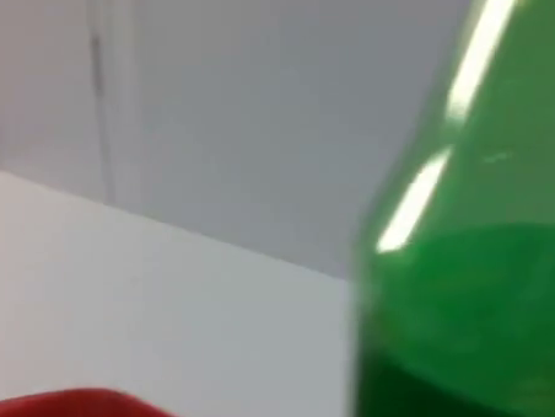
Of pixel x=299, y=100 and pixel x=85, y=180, pixel x=299, y=100 is higher.
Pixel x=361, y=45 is 15.2 centimeters above the work surface.
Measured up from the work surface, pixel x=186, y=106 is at 9.8 centimeters.
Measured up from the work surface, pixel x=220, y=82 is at 11.9 centimeters.
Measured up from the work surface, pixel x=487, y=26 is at 16.6 centimeters.
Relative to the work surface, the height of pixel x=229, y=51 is 14.0 centimeters.
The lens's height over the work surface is 20.3 centimeters.
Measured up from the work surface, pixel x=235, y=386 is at 0.0 centimeters.
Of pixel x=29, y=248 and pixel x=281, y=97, pixel x=281, y=97 is higher.
